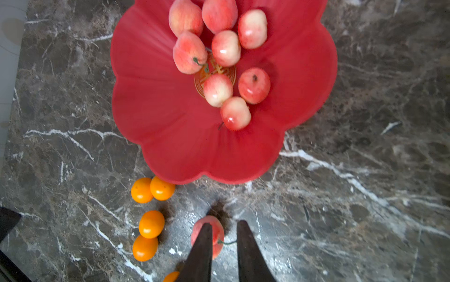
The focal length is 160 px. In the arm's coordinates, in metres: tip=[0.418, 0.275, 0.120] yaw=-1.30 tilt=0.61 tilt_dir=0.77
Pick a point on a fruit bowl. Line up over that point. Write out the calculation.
Fruit bowl: at (164, 116)
Spot straight below the gripper: (252, 189)
Offset right in the picture ≈ -0.119 m
Offset up in the picture ≈ 0.088 m
Picture right, in the arm's axes = (cos(yaw), sin(yaw)) = (cos(-1.30), sin(-1.30)) = (0.267, -0.964)
Picture up, in the arm's axes = (-sin(yaw), cos(yaw)) = (0.964, 0.267)
Move = offset right × picture right + offset up × picture up = -0.119 × (0.267, -0.964) + 0.088 × (0.964, 0.267) = (0.053, 0.138) m
Target = tip + move = (0.418, 0.275) + (0.053, 0.138) = (0.471, 0.413) m
Length of the move = √(0.053² + 0.138²) = 0.148 m
Lined up before the move (within 0.02 m)? 0.148 ≥ 0.02, so no
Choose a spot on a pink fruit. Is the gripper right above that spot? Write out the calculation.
Pink fruit: at (252, 25)
Spot straight below the gripper: (252, 189)
Offset right in the picture ≈ 0.007 m
Offset up in the picture ≈ 0.165 m
Picture right, in the arm's axes = (cos(yaw), sin(yaw)) = (cos(-1.30), sin(-1.30)) = (0.267, -0.964)
Picture up, in the arm's axes = (-sin(yaw), cos(yaw)) = (0.964, 0.267)
Move = offset right × picture right + offset up × picture up = 0.007 × (0.267, -0.964) + 0.165 × (0.964, 0.267) = (0.161, 0.037) m
Target = tip + move = (0.418, 0.275) + (0.161, 0.037) = (0.579, 0.312) m
Length of the move = √(0.161² + 0.037²) = 0.165 m
Lined up (within 0.02 m)? 0.165 ≥ 0.02, so no
